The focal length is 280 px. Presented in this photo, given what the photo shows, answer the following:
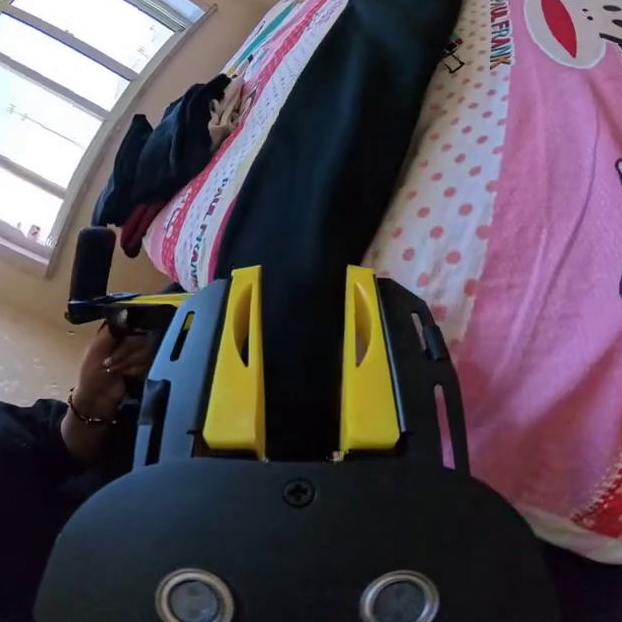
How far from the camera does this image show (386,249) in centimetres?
15.3

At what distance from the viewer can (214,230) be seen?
306 mm

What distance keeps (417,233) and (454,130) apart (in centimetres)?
8.4

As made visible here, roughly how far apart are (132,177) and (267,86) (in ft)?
1.203

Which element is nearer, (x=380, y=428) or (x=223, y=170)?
(x=380, y=428)

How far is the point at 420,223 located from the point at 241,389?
0.411 ft

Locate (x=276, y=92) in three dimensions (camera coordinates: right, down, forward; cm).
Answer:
(-5.2, -33.6, 34.7)

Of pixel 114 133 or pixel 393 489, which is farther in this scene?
pixel 114 133

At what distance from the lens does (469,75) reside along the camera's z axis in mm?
151

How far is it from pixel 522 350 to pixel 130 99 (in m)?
1.671

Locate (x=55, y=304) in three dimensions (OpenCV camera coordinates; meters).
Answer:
(-1.345, 0.009, 1.104)

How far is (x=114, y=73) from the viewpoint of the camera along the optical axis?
91.8 cm

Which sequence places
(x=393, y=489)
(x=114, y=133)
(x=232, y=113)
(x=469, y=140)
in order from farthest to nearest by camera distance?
(x=114, y=133)
(x=232, y=113)
(x=469, y=140)
(x=393, y=489)

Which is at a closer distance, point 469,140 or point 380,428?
point 380,428

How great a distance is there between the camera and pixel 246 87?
0.509 meters

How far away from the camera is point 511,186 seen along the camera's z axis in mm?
110

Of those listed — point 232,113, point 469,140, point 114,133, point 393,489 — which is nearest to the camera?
point 393,489

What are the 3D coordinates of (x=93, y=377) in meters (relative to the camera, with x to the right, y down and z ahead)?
(-0.238, 0.081, 0.250)

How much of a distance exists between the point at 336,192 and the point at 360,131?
48mm

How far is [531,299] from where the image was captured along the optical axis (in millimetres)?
95

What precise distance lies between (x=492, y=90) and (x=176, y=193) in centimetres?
56.0

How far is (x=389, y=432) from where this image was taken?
0.065m

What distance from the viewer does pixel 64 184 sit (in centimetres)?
101.8
